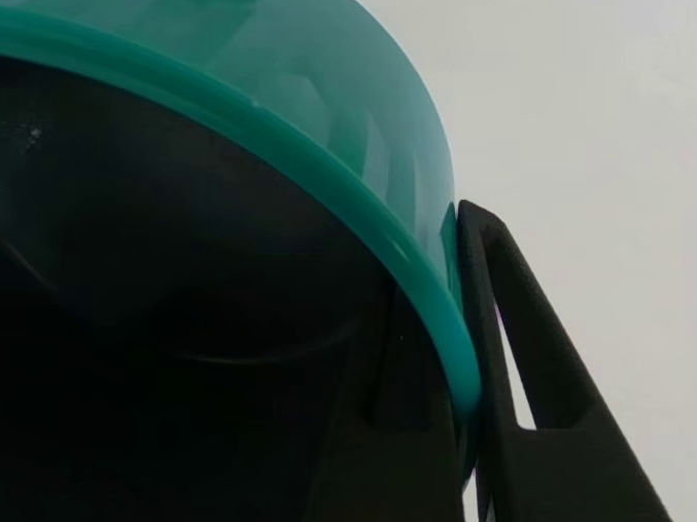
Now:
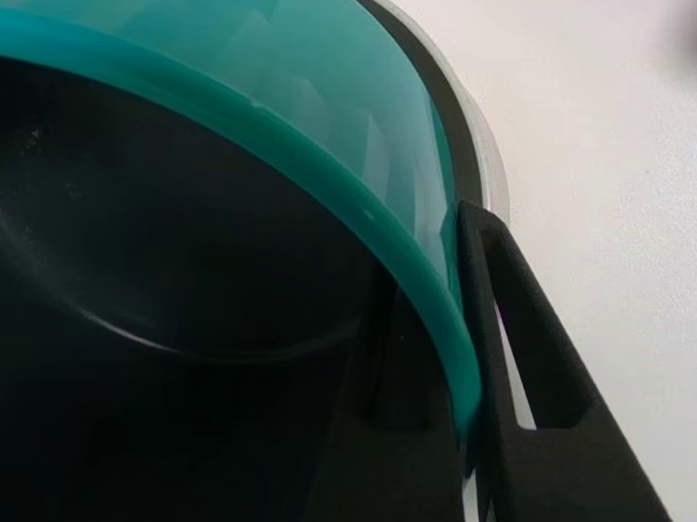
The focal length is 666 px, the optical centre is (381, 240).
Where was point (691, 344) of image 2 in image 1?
out of view
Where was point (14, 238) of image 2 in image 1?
moved
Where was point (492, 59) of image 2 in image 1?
out of view
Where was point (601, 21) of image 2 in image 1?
out of view
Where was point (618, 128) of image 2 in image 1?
out of view
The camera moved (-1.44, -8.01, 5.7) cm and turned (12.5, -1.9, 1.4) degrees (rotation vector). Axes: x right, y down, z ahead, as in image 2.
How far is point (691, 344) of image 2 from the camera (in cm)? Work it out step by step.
Match in image 1: out of view, so can't triangulate
Estimated depth: about 19.4 cm
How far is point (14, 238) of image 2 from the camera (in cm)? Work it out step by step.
Match in image 1: it moved, so can't triangulate
Estimated depth: about 14.9 cm
